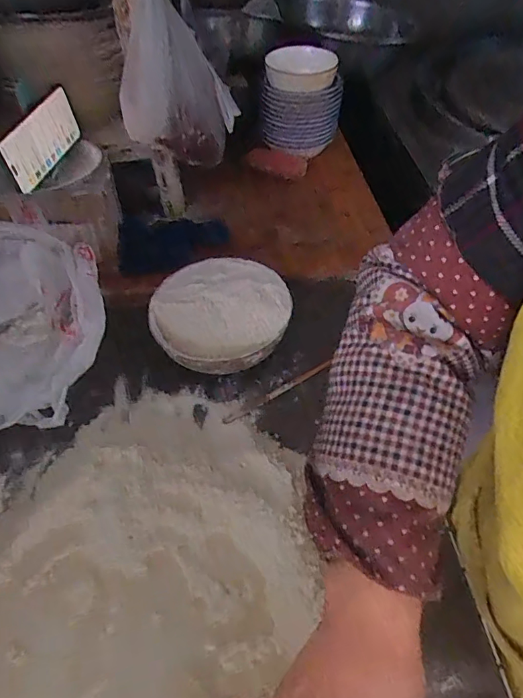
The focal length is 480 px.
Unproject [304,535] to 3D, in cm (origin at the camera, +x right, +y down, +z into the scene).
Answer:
(4.2, 18.3, 46.9)

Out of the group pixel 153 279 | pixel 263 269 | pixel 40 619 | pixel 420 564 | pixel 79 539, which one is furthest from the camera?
pixel 153 279

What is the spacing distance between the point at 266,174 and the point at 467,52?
0.966 meters

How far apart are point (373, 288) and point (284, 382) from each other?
0.324 m

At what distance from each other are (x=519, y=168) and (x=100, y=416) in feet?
1.679

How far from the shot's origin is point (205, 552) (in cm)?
47.4

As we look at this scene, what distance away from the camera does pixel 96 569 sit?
473 mm

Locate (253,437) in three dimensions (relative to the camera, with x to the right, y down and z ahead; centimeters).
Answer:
(-0.9, 10.7, 57.8)

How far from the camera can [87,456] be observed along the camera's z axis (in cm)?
53.6

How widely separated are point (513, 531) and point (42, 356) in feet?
1.822

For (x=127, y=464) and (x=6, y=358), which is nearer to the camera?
(x=127, y=464)

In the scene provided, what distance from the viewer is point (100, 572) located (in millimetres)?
472

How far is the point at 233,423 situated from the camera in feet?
1.951

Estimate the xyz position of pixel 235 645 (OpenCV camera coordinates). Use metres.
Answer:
(-0.023, 0.265, 0.428)

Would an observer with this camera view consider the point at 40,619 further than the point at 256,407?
No

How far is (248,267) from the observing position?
67.9 centimetres

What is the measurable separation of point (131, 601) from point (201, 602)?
6.8 centimetres

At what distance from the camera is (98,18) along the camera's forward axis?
1.823 ft

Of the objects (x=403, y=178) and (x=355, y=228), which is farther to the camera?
(x=403, y=178)

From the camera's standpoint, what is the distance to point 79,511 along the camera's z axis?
50.9 cm

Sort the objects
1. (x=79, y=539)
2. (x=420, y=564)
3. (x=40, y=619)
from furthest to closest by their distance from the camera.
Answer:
1. (x=79, y=539)
2. (x=40, y=619)
3. (x=420, y=564)

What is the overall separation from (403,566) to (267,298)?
42.6 centimetres

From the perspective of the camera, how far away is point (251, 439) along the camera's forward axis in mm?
573
